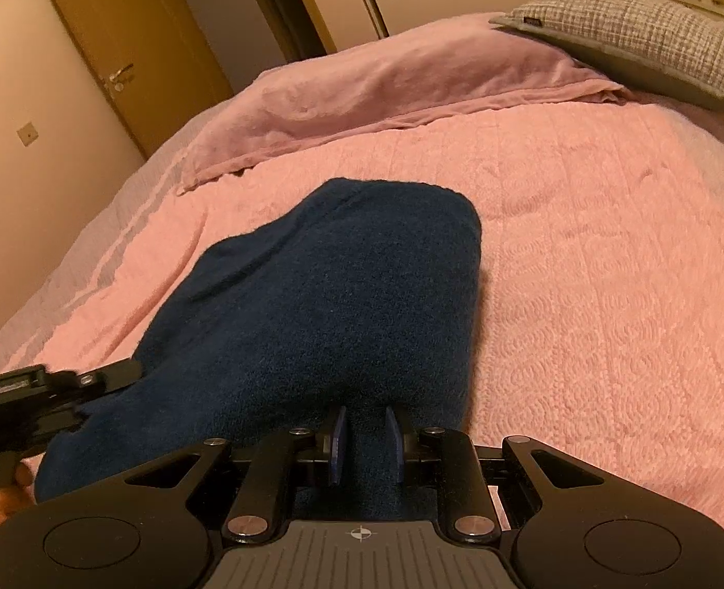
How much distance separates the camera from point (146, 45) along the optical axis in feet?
4.82

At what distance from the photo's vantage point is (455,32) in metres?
0.51

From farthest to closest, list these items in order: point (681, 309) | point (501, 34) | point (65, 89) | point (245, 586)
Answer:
point (65, 89) → point (501, 34) → point (681, 309) → point (245, 586)

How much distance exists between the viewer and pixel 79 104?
1.29 metres

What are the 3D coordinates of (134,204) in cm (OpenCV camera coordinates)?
(-49.2, -20.4, 71.8)

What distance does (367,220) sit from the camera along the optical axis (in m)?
0.19

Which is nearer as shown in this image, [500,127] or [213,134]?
[500,127]

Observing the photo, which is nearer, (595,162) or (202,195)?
(595,162)

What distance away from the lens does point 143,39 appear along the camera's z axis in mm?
1447

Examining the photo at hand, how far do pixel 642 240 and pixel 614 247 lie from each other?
1.09 inches

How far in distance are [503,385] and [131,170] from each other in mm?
1939

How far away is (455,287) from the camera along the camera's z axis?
177mm

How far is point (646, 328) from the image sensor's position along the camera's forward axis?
18.7cm

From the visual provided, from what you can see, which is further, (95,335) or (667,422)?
(95,335)

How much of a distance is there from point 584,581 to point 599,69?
0.61 m

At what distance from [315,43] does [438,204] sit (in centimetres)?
320.9

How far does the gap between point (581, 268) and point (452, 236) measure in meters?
0.12

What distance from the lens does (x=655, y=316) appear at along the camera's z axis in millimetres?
190

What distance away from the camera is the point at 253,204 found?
496 mm

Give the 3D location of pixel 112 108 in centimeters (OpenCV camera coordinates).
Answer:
(-120.2, -93.2, 143.3)

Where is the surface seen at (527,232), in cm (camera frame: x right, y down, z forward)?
(13.3, -5.1, 28.7)

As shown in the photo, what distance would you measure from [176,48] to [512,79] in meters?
2.01

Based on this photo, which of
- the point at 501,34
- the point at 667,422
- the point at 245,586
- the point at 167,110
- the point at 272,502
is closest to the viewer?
the point at 245,586
